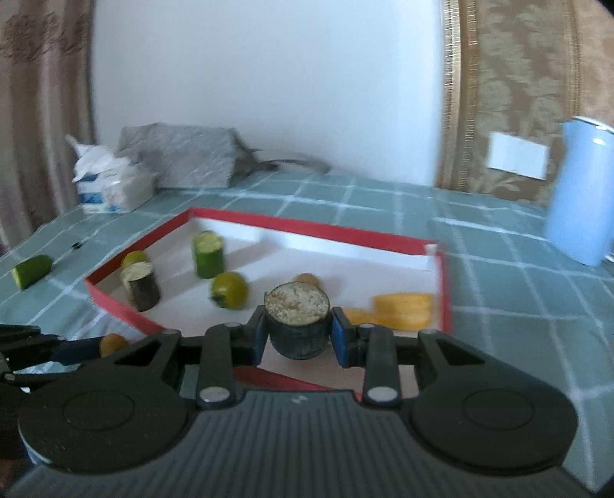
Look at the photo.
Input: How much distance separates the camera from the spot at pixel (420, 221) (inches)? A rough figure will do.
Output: 16 inches
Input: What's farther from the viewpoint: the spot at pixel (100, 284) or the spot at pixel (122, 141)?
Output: the spot at pixel (122, 141)
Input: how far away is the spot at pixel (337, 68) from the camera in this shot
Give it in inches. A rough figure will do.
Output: 25 inches
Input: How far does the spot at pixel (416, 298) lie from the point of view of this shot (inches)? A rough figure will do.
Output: 8 inches
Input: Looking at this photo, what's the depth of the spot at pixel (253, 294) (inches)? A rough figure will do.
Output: 10 inches
